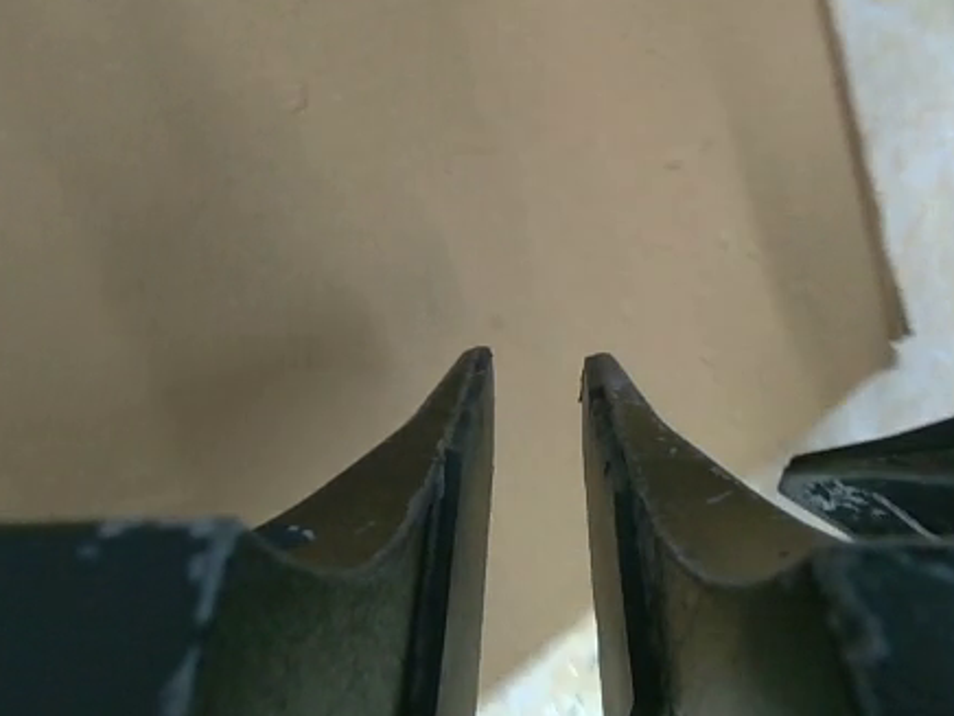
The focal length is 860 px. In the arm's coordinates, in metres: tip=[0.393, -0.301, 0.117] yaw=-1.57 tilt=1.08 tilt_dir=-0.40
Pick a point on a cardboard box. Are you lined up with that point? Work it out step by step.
Cardboard box: pixel (217, 139)
Going straight down, the gripper lands at: (361, 364)
Gap right in the image ≈ -0.036 m
Gap up in the image ≈ 0.054 m
Image right, in the arm's axes = (cos(yaw), sin(yaw)) = (cos(-1.57), sin(-1.57)) = (0.001, -1.000)
Image up, in the arm's axes = (-sin(yaw), cos(yaw)) = (1.000, 0.001)
Move = gap right · image right + gap up · image up = -0.036 · (0.001, -1.000) + 0.054 · (1.000, 0.001) = (0.054, 0.036) m
Target = tip + move = (0.393, -0.301) + (0.054, 0.036) = (0.447, -0.265) m
Distance to move = √(0.054² + 0.036²) = 0.065 m
Lined up (within 0.02 m)? 0.065 ≥ 0.02, so no
